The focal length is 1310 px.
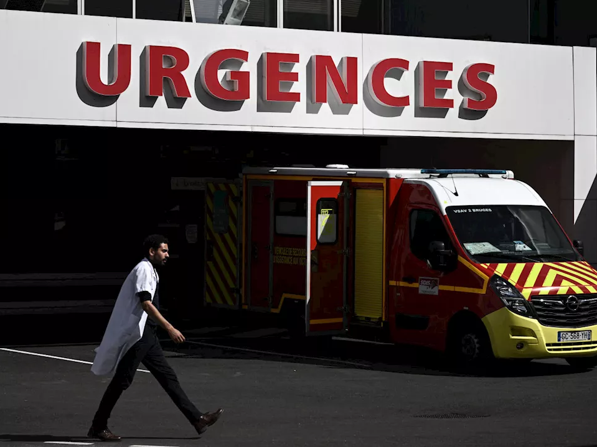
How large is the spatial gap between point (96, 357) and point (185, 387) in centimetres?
354

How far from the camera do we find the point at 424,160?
23.8 meters

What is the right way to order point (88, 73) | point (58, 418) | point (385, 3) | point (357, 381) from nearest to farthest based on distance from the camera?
point (58, 418)
point (357, 381)
point (88, 73)
point (385, 3)

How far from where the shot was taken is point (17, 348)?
61.0ft

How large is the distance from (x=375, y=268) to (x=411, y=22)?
12500 millimetres

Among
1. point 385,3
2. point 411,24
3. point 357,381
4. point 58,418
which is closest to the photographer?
point 58,418

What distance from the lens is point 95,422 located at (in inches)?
424

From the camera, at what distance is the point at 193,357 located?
1758cm

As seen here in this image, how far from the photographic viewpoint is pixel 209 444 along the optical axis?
34.8ft

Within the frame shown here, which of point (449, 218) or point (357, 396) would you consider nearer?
point (357, 396)

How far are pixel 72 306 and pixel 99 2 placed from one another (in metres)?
5.97

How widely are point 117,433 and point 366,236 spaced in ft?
22.8

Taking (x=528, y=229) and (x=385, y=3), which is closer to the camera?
(x=528, y=229)

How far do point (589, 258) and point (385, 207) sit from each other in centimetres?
529

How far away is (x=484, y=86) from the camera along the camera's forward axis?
21.0 meters

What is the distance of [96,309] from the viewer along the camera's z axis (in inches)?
921

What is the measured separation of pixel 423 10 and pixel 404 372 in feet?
48.3

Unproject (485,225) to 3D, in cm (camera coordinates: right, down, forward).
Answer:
(235, 3, 1655)

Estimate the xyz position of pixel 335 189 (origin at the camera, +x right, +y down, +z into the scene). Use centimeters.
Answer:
(50, -46, 1772)

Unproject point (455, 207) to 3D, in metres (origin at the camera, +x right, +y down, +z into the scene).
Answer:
(1.97, -0.20, 16.54)

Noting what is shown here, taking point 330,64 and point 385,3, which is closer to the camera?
point 330,64

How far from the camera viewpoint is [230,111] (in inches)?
755

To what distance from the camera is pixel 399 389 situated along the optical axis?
14335 millimetres
